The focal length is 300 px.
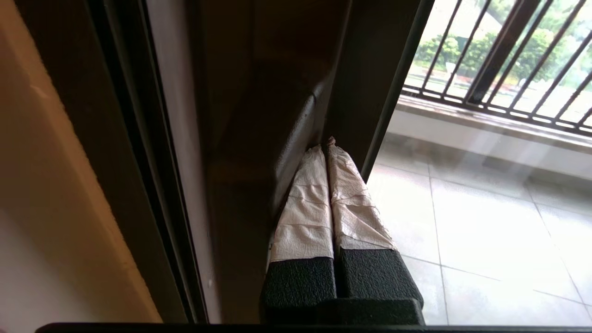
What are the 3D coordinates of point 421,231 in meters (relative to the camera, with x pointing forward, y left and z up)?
(1.442, -0.604, -0.292)

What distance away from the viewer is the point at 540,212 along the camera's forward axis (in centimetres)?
160.8

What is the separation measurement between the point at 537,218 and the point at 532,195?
0.180 m

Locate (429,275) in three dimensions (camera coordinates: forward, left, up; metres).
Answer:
(1.280, -0.571, -0.449)

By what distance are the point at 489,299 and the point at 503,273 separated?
181 mm

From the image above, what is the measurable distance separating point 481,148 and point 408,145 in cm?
42.3

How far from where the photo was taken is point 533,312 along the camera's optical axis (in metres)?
1.207

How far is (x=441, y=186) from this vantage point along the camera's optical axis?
5.510 feet

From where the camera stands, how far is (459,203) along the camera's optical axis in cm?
159.9

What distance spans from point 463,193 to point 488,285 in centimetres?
54.5

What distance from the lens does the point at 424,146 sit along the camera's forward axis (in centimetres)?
185.9

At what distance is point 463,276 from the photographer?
50.88 inches

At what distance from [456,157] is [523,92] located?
1.878 feet

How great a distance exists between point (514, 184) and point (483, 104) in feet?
1.764

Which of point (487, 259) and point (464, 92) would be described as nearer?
point (487, 259)

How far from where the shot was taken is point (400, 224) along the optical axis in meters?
1.468

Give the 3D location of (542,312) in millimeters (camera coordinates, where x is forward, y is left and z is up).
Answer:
(1212, -1006, -577)

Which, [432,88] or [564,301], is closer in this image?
[564,301]

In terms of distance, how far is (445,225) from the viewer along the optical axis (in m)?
1.489

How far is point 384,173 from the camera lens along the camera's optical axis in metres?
1.719
